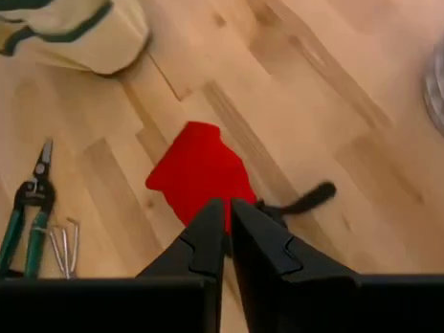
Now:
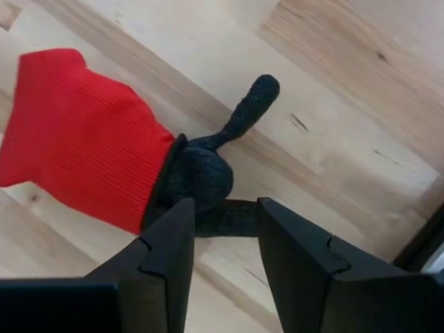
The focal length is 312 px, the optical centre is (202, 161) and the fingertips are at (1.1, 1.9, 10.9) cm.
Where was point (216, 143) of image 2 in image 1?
[283, 212]
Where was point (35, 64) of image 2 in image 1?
[194, 129]
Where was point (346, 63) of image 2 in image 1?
[393, 195]
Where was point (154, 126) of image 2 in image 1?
[248, 187]
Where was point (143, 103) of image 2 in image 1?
[245, 172]
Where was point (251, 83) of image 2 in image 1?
[317, 182]
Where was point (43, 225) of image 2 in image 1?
[148, 224]
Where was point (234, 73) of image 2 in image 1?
[310, 173]
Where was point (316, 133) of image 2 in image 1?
[356, 235]
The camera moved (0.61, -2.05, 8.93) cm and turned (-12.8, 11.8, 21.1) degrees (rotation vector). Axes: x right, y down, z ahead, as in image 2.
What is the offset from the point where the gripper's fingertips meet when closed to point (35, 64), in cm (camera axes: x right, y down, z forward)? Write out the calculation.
Match in image 1: (194, 129)
Lens distortion: small
Without the rotation = (194, 129) rotated by (12.8, -11.8, -21.1) degrees = (102, 73)
Shift in x = 102 - 35 = 67 px
Pixels from centre = 102 - 202 = -100 px
Depth = (focal length · move right - pixels from centre · move ahead) / shift = (312 · 0.61 - (-100) · 8.93) / 67 = (190.32 - (-893)) / 67 = 1083.32 / 67 = 16.2 cm
Right of the camera = (x - centre x) · depth / focal length = (35 - 202) · 16.2 / 312 = -8.7 cm
Down from the camera = (y - centre y) · depth / focal length = (64 - 161) · 16.2 / 312 = -5.0 cm
Offset = (right, down, depth) - fingertips = (-8.7, -5.0, 16.2) - (1.1, 1.9, 10.9) = (-9.8, -6.9, 5.3) cm
Is that point where the fingertips would close? no
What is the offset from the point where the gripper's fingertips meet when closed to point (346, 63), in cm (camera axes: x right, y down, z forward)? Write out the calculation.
Match in image 1: (393, 195)
Lens distortion: small
Without the rotation = (393, 195) rotated by (12.8, -11.8, -21.1) degrees = (305, 71)
Shift in x = 305 - 346 = -41 px
Pixels from centre = 305 - 202 = 103 px
Depth = (focal length · move right - pixels from centre · move ahead) / shift = (312 · 0.61 - 103 · 8.93) / (-41) = (190.32 - 919.79) / (-41) = -729.47 / (-41) = 17.8 cm
Right of the camera = (x - centre x) · depth / focal length = (346 - 202) · 17.8 / 312 = 8.2 cm
Down from the camera = (y - centre y) · depth / focal length = (63 - 161) · 17.8 / 312 = -5.6 cm
Offset = (right, down, depth) - fingertips = (8.2, -5.6, 17.8) - (1.1, 1.9, 10.9) = (7.1, -7.5, 6.9) cm
Is that point where the fingertips would close? no
